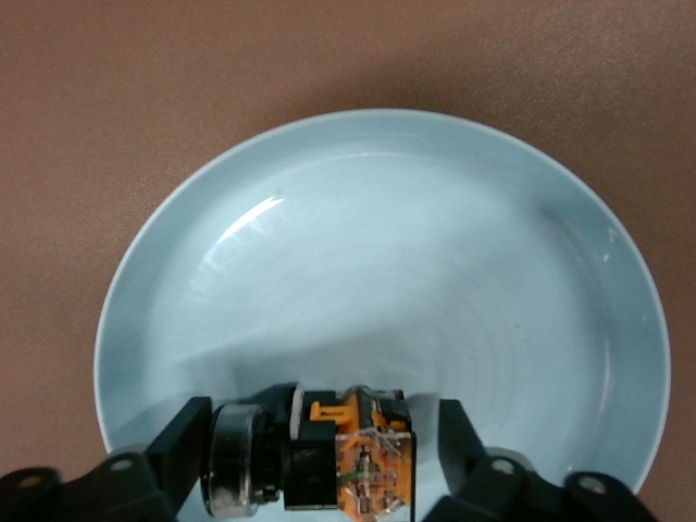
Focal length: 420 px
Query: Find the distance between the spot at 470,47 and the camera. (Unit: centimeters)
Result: 13.1 cm
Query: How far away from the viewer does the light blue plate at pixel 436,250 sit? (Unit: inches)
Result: 5.5 in
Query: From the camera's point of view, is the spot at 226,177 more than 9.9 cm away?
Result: Yes
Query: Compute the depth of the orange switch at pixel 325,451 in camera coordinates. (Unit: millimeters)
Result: 127 mm
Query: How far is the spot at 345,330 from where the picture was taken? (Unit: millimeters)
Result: 148 mm
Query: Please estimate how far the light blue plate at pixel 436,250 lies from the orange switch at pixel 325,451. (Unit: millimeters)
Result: 72 mm
